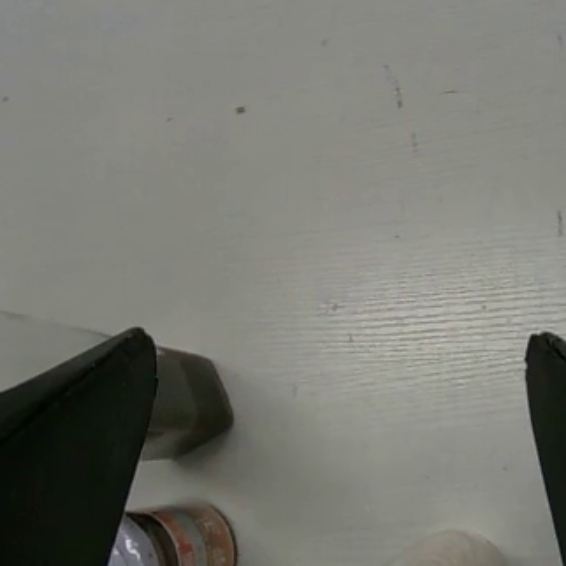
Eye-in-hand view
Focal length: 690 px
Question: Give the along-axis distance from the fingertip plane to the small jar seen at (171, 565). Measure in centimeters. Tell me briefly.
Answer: Still 1.8 centimeters.

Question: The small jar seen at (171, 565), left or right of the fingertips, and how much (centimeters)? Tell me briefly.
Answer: Around 9.2 centimeters to the left.

